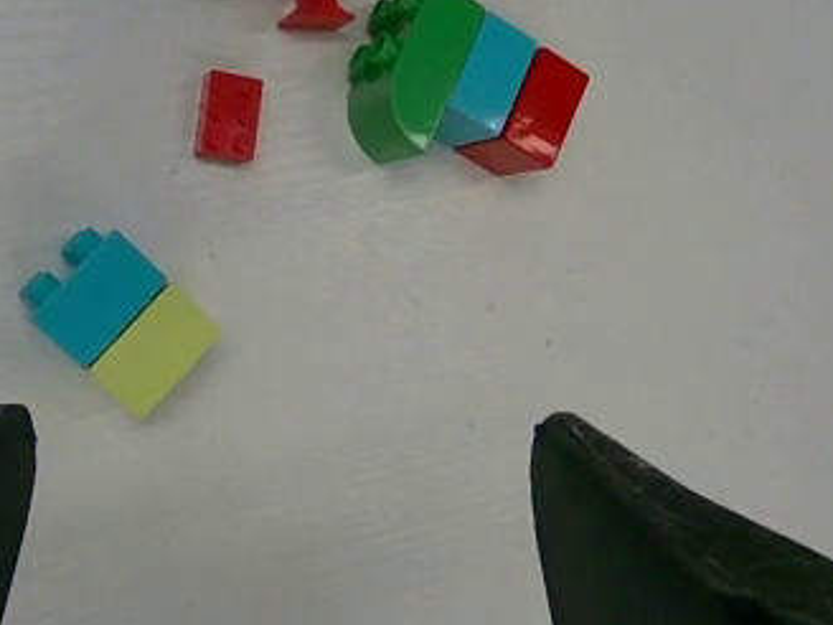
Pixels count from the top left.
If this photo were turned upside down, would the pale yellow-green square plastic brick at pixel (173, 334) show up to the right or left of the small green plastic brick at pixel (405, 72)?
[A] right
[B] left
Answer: A
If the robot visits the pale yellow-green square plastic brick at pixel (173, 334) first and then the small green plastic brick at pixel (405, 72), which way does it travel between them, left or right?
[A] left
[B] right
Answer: B
